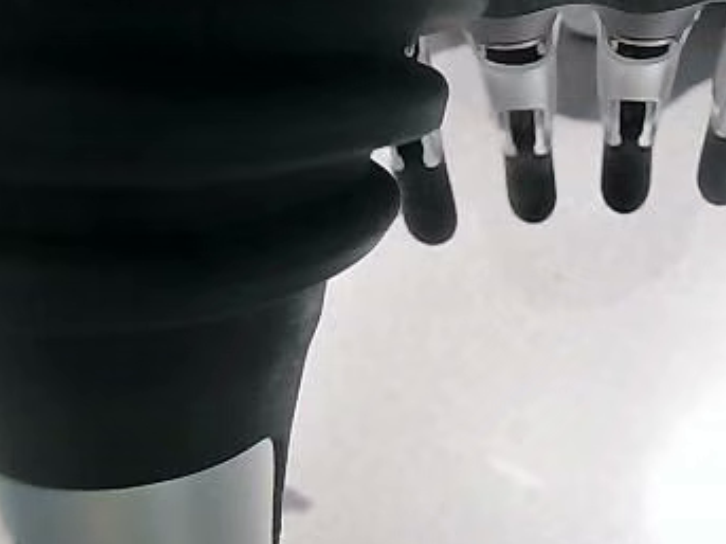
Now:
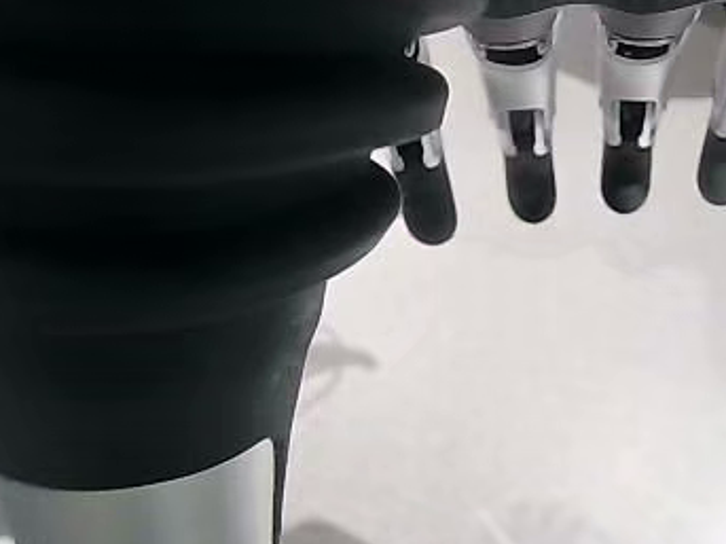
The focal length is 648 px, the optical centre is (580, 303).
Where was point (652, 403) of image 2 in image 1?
[465, 333]
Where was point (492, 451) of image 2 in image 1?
[332, 433]
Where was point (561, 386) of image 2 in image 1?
[378, 350]
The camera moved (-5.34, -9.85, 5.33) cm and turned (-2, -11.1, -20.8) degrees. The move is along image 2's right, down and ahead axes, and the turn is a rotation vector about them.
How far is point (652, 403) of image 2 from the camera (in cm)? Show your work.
In image 1: (465, 333)
Lens distortion: small
With the camera's turn undone = (465, 333) rotated by (2, 11.1, 20.8) degrees = (590, 291)
Disparity in y = 291 - 403 = -112 px
Pixels from centre = 291 - 303 = -12 px
Depth = (focal length * move down - pixels from centre * move ahead) / disparity = (648 * (-9.85) - (-12) * 5.33) / (-112) = (-6382.8 - (-63.96)) / (-112) = -6318.84 / (-112) = 56.4 cm
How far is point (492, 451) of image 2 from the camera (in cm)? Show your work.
In image 1: (332, 433)
Lens distortion: small
With the camera's turn undone = (332, 433) rotated by (2, 11.1, 20.8) degrees = (442, 335)
Disparity in y = 335 - 451 = -116 px
Pixels from centre = 335 - 303 = 32 px
Depth = (focal length * move down - pixels from centre * move ahead) / disparity = (648 * (-9.85) - 32 * 5.33) / (-116) = (-6382.8 - 170.56) / (-116) = -6553.36 / (-116) = 56.5 cm
